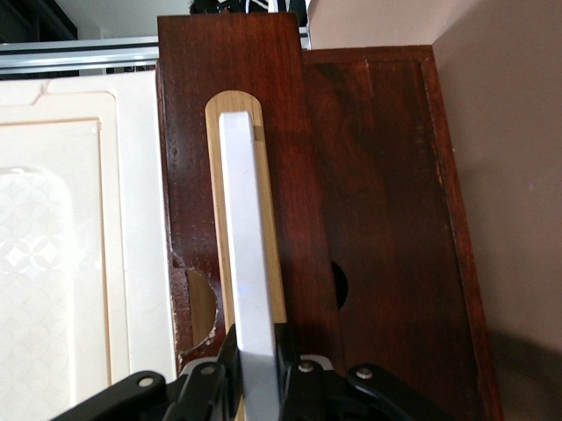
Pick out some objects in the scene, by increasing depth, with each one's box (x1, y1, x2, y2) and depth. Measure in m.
- light wooden stick: [205, 91, 286, 329]; 0.165 m
- white panel door: [0, 72, 176, 421]; 0.217 m
- dark wooden cabinet: [158, 14, 501, 421]; 0.227 m

